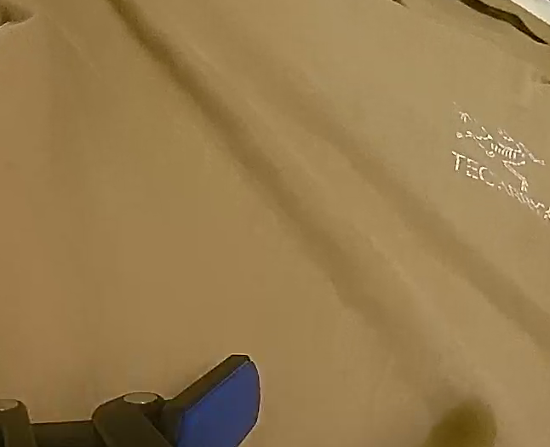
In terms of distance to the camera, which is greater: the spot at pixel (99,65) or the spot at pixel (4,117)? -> spot at pixel (99,65)
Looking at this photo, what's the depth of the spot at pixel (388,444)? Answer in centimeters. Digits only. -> 18.4
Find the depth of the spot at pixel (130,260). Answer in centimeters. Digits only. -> 18.9
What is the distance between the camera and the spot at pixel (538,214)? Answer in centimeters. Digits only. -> 28.7
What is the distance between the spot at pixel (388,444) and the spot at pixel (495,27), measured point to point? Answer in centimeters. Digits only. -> 31.3
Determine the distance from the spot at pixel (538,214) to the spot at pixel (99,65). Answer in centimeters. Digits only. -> 20.8
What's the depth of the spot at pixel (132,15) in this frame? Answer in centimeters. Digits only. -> 24.4
